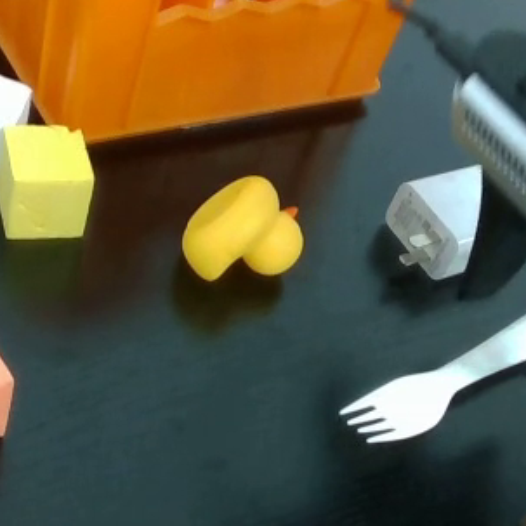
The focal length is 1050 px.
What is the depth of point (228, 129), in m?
0.554
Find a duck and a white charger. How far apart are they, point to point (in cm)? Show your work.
Duck: at (240, 228), depth ≈ 46.2 cm
White charger: at (436, 221), depth ≈ 50.0 cm
Difference across the image ≈ 9.5 cm
Depth difference = 50.0 - 46.2 = 3.8 cm
Total distance = sqrt(difference across the image^2 + depth difference^2) = sqrt(9.5^2 + 3.8^2) = 10.2 cm
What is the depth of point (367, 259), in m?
0.512
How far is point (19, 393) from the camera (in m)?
0.417
